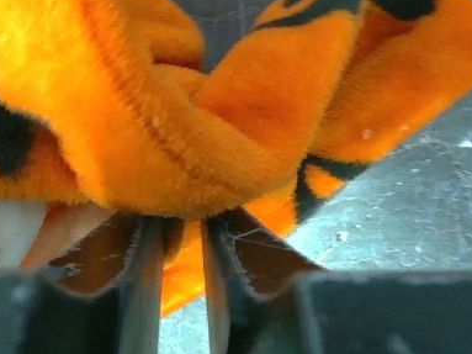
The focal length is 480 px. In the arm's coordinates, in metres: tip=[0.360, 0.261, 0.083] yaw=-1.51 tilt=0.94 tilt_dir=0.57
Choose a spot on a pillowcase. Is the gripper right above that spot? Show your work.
Pillowcase: pixel (164, 130)
Spot straight below the gripper: (274, 155)
Gap right in the picture ≈ 0.019 m, after correcting for the viewing angle (in raw pixels, the point is left of the landing spot)
Gap up in the picture ≈ 0.021 m
Picture right, in the arm's axes = (cos(yaw), sin(yaw)) = (cos(-1.51), sin(-1.51)) = (0.061, -0.998)
Picture up, in the arm's axes = (-sin(yaw), cos(yaw)) = (0.998, 0.061)
Move = gap right × picture right + gap up × picture up = 0.019 × (0.061, -0.998) + 0.021 × (0.998, 0.061) = (0.022, -0.018) m
Target = tip + move = (0.360, 0.261) + (0.022, -0.018) = (0.382, 0.243) m
Length of the move = √(0.022² + (-0.018)²) = 0.028 m
Lined up (within 0.02 m)? 0.028 ≥ 0.02, so no
